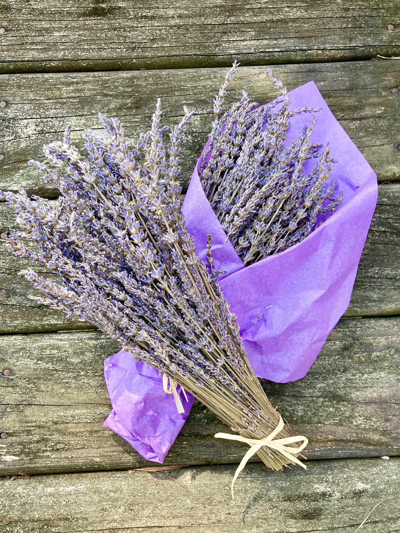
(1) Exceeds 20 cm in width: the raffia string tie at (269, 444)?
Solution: No.
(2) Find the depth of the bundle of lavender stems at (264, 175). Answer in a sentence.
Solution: The camera is separated from the bundle of lavender stems at (264, 175) by 53.1 cm.
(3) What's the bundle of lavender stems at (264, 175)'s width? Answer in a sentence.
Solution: The width across the bundle of lavender stems at (264, 175) works out to 13.8 cm.
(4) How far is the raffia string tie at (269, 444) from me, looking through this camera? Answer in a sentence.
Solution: The distance between the lens and the raffia string tie at (269, 444) is 58.2 cm.
